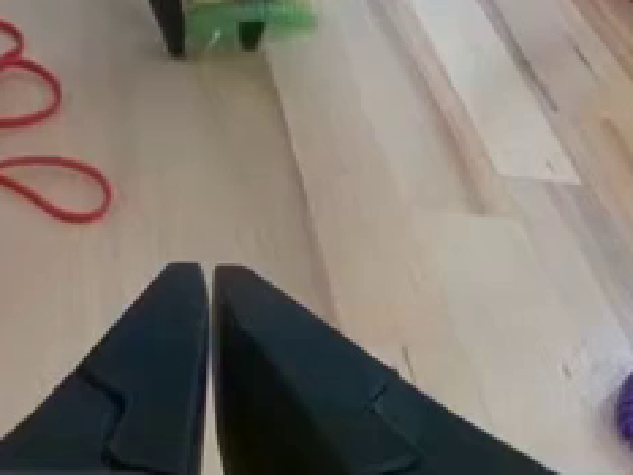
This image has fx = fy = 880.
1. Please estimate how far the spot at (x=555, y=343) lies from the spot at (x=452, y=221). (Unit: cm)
approx. 5.8cm
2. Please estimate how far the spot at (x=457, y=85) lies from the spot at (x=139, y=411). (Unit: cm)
approx. 38.4cm
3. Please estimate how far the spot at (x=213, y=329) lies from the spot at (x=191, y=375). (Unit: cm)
approx. 1.7cm
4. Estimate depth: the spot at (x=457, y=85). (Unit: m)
approx. 0.434m
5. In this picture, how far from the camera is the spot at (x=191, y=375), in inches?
approx. 3.0in
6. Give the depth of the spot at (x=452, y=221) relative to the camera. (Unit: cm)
approx. 36.2cm
